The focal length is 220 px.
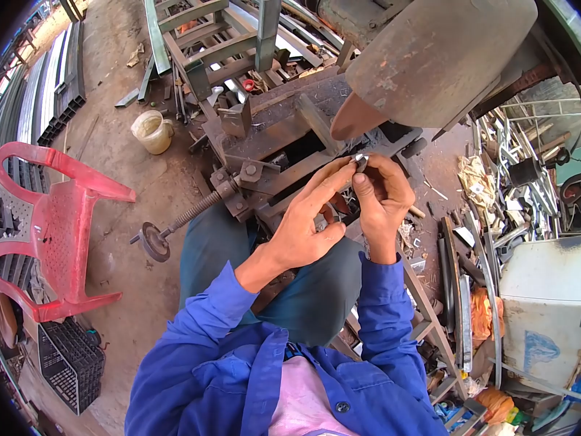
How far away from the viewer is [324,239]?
0.867 ft

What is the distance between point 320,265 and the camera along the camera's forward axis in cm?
50.3

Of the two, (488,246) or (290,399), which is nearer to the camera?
(290,399)

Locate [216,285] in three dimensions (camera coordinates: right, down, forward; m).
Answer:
(-0.118, 0.106, 0.330)

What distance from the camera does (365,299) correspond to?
1.135 feet

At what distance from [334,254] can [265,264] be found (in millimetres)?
243

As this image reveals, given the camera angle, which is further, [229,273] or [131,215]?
[131,215]

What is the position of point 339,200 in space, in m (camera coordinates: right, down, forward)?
(0.070, -0.025, 0.315)

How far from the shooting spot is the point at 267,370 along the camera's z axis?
0.23 metres

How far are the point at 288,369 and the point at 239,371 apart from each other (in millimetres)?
78

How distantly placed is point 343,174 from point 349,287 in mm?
326

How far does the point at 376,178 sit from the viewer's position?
30.1 cm

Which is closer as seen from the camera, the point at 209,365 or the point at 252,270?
the point at 209,365

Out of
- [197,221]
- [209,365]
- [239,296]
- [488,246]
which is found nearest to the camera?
[209,365]

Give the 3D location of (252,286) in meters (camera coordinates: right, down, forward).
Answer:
(-0.054, 0.097, 0.305)

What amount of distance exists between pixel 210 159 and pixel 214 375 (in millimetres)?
799

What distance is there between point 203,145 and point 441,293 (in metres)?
1.33

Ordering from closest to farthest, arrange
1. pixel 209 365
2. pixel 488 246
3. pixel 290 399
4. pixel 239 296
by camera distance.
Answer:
1. pixel 290 399
2. pixel 209 365
3. pixel 239 296
4. pixel 488 246

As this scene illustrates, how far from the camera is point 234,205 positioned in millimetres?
463

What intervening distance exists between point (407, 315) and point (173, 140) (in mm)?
1022

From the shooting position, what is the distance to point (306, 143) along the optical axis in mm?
643

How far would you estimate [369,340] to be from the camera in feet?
1.12

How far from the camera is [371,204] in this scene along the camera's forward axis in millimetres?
263
